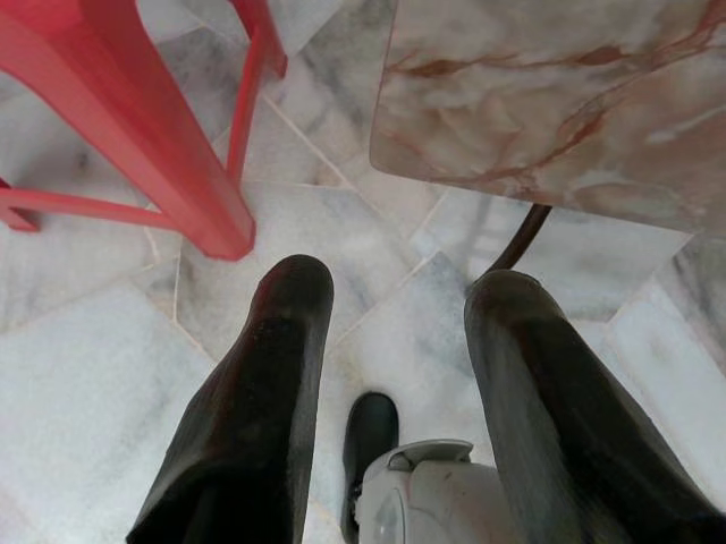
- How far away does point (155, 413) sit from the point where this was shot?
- 61.1 cm
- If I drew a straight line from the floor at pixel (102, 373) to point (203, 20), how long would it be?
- 54.9 cm
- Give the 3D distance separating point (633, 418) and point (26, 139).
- 82.9 cm
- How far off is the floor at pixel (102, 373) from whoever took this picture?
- 61.7 cm
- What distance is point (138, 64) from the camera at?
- 32.8 cm
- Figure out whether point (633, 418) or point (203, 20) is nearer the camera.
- point (633, 418)
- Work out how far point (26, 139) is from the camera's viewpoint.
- 66.8 cm
